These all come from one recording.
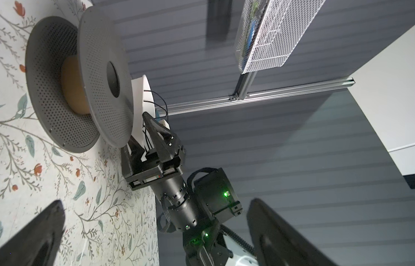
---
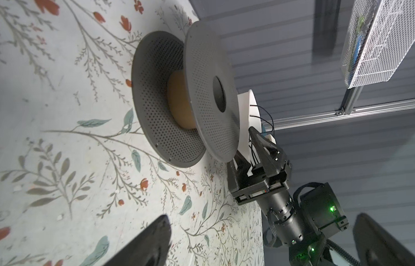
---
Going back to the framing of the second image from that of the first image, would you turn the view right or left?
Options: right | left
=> left
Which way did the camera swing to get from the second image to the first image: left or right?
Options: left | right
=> right
